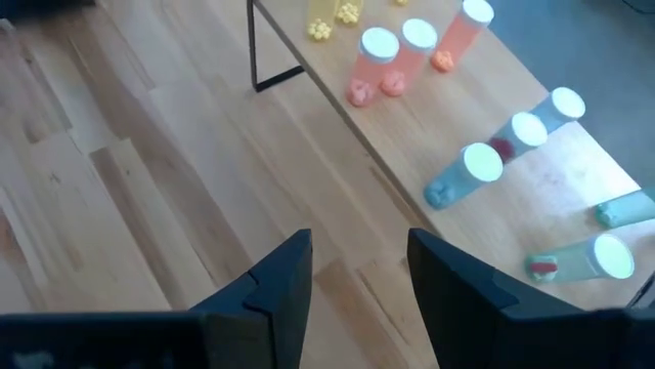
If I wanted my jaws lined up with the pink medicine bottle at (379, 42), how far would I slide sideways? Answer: 0.019 m right
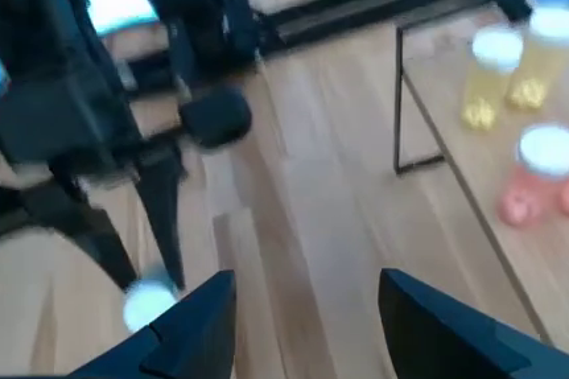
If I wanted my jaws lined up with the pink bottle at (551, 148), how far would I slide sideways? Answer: 0.121 m right
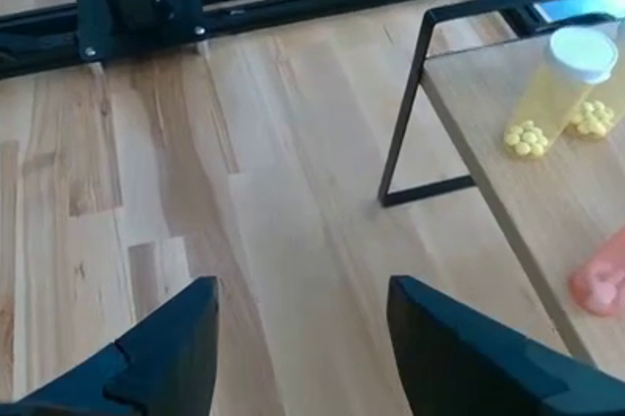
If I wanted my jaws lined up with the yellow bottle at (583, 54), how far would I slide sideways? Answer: 0.119 m right
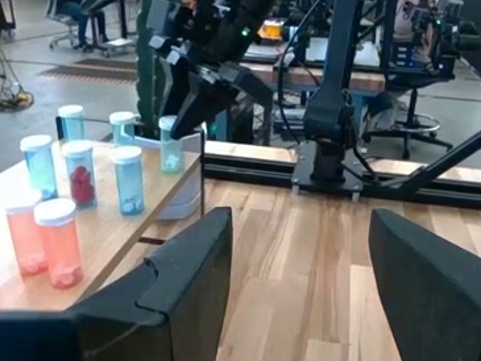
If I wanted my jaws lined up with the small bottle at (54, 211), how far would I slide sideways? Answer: 0.158 m left
